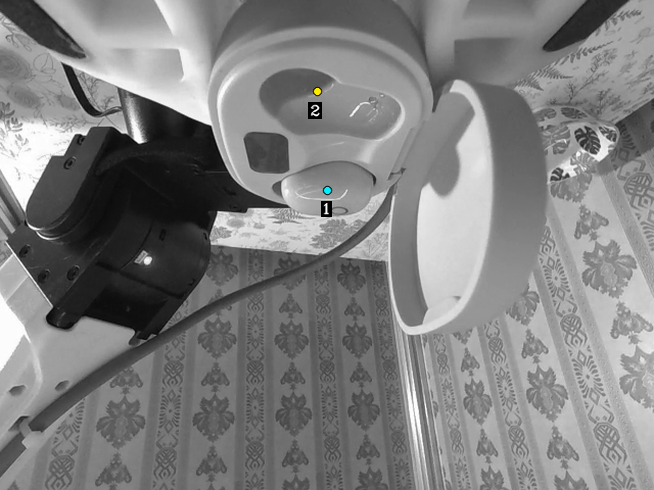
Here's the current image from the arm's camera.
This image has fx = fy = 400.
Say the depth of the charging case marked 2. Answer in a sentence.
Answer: The charging case marked 2 lies at roughly 2.7 in from the camera.
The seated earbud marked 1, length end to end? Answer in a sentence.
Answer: Based on the photo, the length of the seated earbud marked 1 is estimated at 0.8 in.
